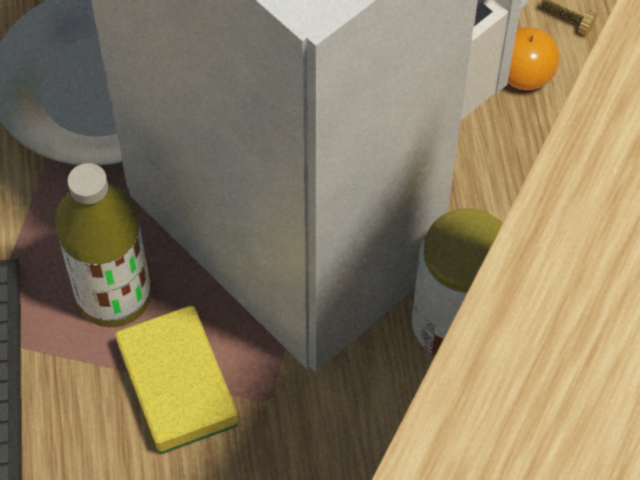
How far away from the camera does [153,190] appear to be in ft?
4.822

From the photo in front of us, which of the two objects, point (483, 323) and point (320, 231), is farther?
point (320, 231)

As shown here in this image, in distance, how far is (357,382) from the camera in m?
1.446

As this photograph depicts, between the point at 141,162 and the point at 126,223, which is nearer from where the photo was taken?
the point at 126,223

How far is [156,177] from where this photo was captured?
1.439 meters

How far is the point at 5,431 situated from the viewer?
140.5 centimetres

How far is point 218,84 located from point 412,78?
138 mm

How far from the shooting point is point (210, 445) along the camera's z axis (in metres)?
1.418

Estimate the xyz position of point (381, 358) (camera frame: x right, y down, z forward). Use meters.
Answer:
(0.054, 0.104, 1.458)

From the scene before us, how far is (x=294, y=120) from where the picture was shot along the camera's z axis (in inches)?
44.01

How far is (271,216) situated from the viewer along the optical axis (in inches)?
50.15

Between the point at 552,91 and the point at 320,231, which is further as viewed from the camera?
the point at 552,91

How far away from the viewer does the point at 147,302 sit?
4.841 feet

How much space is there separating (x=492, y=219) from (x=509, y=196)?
7.16 inches

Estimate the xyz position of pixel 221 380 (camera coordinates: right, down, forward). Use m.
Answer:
(-0.084, 0.120, 1.416)

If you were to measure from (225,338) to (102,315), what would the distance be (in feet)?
0.360

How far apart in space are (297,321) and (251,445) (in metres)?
0.118
